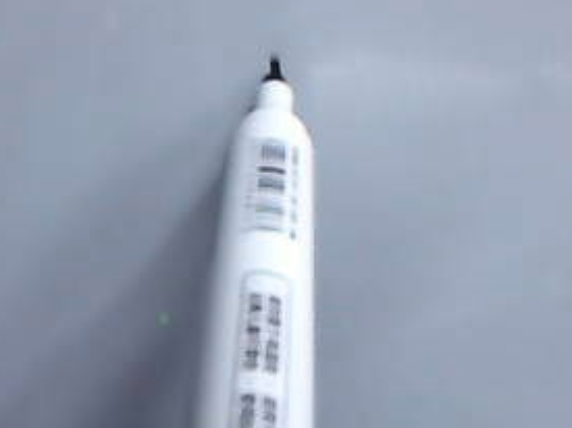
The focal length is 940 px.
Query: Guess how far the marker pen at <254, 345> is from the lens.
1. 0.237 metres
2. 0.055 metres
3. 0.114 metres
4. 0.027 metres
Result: 3
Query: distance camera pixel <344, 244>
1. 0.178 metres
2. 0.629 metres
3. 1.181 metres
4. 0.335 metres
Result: 1
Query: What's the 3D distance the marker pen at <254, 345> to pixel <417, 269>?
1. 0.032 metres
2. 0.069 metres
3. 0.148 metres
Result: 2
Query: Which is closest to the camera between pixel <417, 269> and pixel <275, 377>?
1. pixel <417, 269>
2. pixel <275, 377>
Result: 2
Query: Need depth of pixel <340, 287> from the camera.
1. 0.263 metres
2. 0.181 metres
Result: 2
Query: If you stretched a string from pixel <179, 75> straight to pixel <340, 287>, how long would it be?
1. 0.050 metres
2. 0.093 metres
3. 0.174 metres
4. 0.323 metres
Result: 1
